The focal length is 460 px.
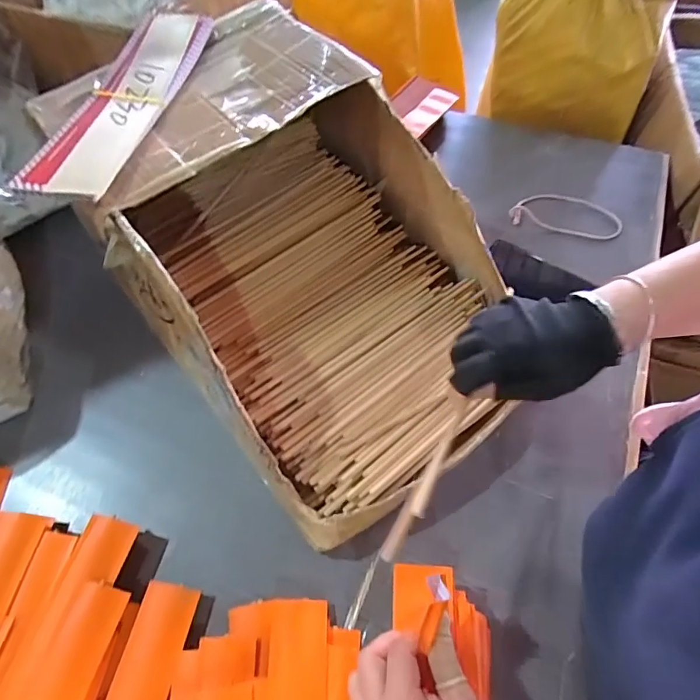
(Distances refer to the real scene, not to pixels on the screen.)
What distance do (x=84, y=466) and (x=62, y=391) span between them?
3.98 inches

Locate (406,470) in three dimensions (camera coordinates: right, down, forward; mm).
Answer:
(50, 108, 411)

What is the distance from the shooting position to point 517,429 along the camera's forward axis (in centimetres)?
50.6

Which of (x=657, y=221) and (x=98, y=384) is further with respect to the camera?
(x=657, y=221)

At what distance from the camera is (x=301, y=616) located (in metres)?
0.384

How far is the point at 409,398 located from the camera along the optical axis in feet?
1.455

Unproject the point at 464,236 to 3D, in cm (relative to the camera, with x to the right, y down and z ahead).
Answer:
(12.5, -12.4, 50.2)

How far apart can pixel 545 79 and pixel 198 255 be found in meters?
0.658

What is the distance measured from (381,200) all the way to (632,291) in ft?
1.010

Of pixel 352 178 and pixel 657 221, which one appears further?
pixel 657 221

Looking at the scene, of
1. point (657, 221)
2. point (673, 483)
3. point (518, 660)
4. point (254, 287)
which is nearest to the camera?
point (673, 483)

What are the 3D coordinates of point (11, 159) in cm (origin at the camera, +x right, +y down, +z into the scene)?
(-44.8, -25.2, 60.8)

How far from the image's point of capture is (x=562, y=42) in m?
0.714

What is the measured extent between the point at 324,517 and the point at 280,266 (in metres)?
0.259

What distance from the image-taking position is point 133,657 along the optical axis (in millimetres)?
369

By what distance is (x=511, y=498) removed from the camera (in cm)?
44.1

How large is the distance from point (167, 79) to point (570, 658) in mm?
623

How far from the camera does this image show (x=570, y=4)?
0.679m

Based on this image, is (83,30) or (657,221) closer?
(83,30)

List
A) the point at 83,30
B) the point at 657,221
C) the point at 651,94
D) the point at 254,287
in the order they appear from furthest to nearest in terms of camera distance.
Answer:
1. the point at 651,94
2. the point at 657,221
3. the point at 83,30
4. the point at 254,287

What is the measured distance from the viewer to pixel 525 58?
738 mm

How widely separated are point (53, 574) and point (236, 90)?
0.465 meters

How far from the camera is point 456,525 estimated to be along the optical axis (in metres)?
0.431
